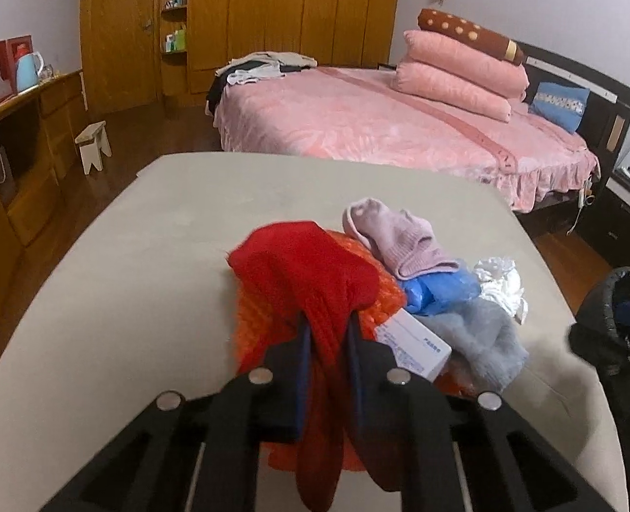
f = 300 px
Any idea how far the grey cloth at [479, 332] is from the blue bag at [439, 287], in cm? Digits only.
4.2
Straight-line distance, the wooden wardrobe at [250, 7] to the beige table at [143, 239], in cm? Digits only.
310.0
In this photo, does the pink sock at [395, 236] lie less than 10 cm from the point the shot was taken from? True or false?
False
